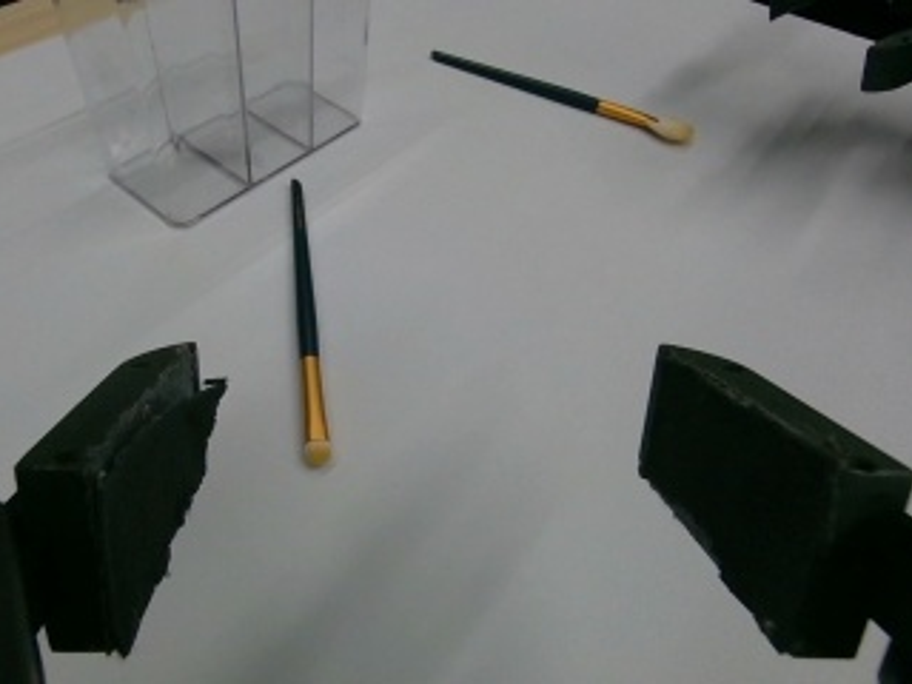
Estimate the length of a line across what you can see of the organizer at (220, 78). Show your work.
Actual span ~ 13.2 cm
Opposite edges: (89, 112), (357, 112)
Span in pixels = 357 - 89 = 268 px
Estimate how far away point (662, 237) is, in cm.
30.6
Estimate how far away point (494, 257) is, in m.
0.288
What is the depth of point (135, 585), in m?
0.072
